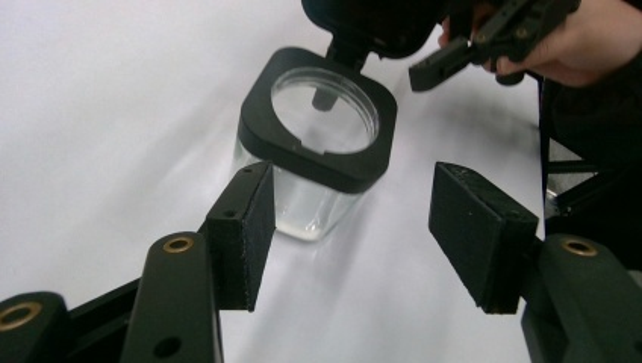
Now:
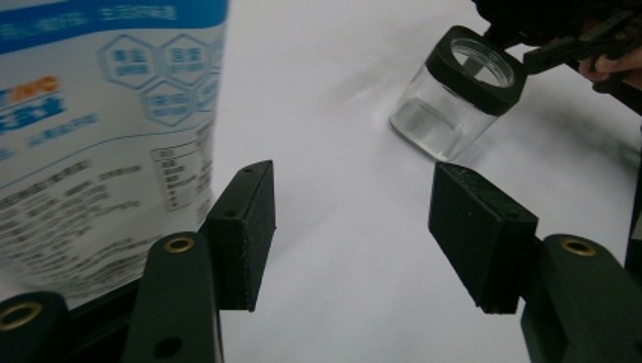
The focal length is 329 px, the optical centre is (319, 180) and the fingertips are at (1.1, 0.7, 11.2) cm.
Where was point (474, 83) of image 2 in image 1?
[315, 162]
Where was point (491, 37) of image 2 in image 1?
[338, 53]
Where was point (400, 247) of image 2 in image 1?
out of view
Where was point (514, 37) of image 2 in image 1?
[369, 48]
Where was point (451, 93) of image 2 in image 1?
[292, 173]
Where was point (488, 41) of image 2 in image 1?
[334, 62]
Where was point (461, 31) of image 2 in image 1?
[288, 58]
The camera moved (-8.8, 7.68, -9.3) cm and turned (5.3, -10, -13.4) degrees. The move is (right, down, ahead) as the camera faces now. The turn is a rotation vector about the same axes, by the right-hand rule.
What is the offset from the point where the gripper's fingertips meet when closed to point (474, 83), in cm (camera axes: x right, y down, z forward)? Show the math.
Match in image 1: (315, 162)
Lens distortion: small
Corrected for the turn = (315, 162) rotated by (-5.3, 10, 13.4) degrees = (373, 199)
Disparity in y = 199 − 83 = 116 px
Pixels from centre = 199 − 180 = 19 px
Depth = (focal length × move down − pixels from centre × move ahead) ÷ disparity = (329 × 7.68 − 19 × (-9.3)) ÷ 116 = (2526.72 − (-176.7)) ÷ 116 = 2703.42 ÷ 116 = 23.3 cm
Right of the camera = (x − centre x) × depth ÷ focal length = (474 − 319) × 23.3 ÷ 329 = 11.0 cm
Down from the camera = (y − centre y) × depth ÷ focal length = (83 − 180) × 23.3 ÷ 329 = -6.9 cm
From the fingertips = (right, down, depth) − fingertips = (11.0, -6.9, 23.3) − (1.1, 0.7, 11.2) = (9.9, -7.6, 12.1) cm
Between the fingers? no
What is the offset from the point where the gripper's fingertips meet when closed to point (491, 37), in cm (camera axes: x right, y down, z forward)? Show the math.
Match in image 1: (338, 53)
Lens distortion: small
Corrected for the turn = (338, 53) rotated by (-5.3, 10, 13.4) degrees = (421, 98)
Disparity in x = 421 − 491 = -70 px
Pixels from centre = 421 − 319 = 102 px
Depth = (focal length × move right − pixels from centre × move ahead) ÷ disparity = (329 × (-8.8) − 102 × (-9.3)) ÷ (-70) = (-2895.2 − (-948.6)) ÷ (-70) = -1946.6 ÷ (-70) = 27.8 cm
Right of the camera ≈ 14.6 cm
Down from the camera ≈ -12.3 cm
From the fingertips = (right, down, depth) − fingertips = (14.6, -12.3, 27.8) − (1.1, 0.7, 11.2) = (13.5, -13.0, 16.6) cm
Between the fingers? no
